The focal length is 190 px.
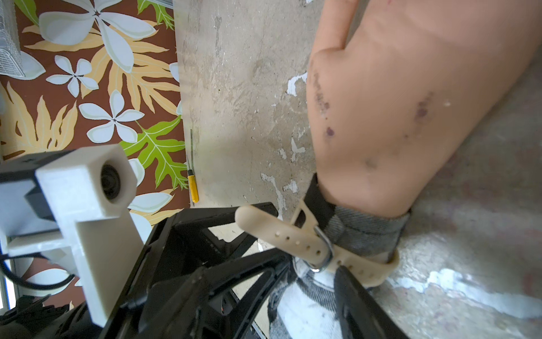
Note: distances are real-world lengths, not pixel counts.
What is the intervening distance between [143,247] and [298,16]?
0.222 meters

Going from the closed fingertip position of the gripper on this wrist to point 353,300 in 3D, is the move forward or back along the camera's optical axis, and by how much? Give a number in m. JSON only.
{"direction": "back", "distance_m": 0.021}

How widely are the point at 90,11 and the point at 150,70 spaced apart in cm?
18.1

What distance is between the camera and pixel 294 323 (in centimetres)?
11.9

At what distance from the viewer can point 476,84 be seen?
6.8 cm

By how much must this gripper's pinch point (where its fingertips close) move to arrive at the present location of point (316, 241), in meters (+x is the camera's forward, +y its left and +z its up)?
(0.001, -0.023, 0.017)

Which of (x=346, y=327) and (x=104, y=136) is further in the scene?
(x=104, y=136)

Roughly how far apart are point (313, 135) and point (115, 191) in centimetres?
11.3

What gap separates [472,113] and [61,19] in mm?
821

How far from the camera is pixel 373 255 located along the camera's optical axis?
97mm

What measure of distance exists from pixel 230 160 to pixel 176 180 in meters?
0.424

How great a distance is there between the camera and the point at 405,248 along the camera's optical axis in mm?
118

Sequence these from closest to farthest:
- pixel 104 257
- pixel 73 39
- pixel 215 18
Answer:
pixel 104 257 < pixel 215 18 < pixel 73 39

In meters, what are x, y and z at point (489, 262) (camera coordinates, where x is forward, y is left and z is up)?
(0.089, -0.104, -0.041)

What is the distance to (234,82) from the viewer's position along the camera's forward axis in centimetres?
29.0

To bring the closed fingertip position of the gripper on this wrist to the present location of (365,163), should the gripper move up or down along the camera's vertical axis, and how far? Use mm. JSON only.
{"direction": "up", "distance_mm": 53}

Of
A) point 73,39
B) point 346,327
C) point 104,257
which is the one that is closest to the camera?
point 346,327

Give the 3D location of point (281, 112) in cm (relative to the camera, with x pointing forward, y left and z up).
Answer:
(20.5, -1.3, 5.7)

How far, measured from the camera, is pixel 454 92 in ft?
0.231

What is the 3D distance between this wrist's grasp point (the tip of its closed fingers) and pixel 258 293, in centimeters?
3.5

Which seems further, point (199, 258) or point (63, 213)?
point (199, 258)

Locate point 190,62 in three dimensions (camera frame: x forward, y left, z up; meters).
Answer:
(0.487, 0.203, 0.255)

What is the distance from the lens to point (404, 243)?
118mm

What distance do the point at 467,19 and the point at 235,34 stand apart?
27.2cm

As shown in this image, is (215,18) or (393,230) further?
(215,18)

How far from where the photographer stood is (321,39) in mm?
110

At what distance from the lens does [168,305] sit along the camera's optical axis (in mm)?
69
